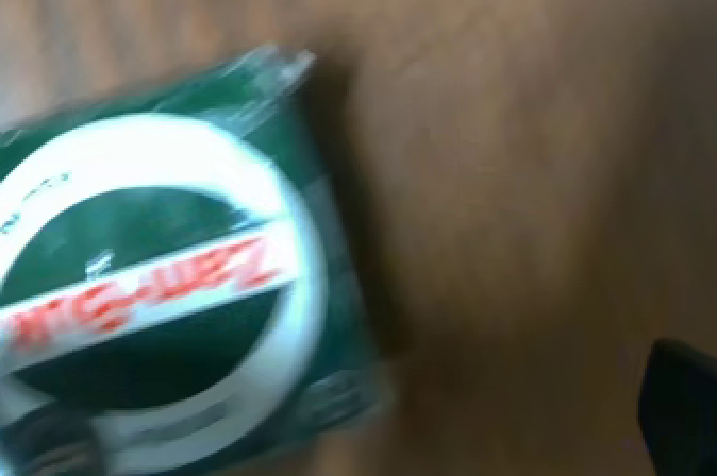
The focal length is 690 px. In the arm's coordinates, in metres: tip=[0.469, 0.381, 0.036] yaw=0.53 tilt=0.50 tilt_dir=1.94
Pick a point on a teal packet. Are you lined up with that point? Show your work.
Teal packet: at (141, 277)
Where the gripper would land: (261, 393)
Error right in the picture ≈ -0.019 m
Error up in the picture ≈ 0.018 m
Picture right, in the arm's axes = (cos(yaw), sin(yaw)) = (cos(0.53), sin(0.53)) = (0.863, 0.506)
Picture up, in the arm's axes = (-sin(yaw), cos(yaw)) = (-0.506, 0.863)
Move = error right · picture right + error up · picture up = -0.019 · (0.863, 0.506) + 0.018 · (-0.506, 0.863) = (-0.026, 0.006) m
Goal = tip + move = (0.469, 0.381) + (-0.026, 0.006) = (0.443, 0.387) m
Distance to move = √((-0.026)² + 0.006²) = 0.027 m
Lined up (within 0.02 m)? 0.027 ≥ 0.02, so no
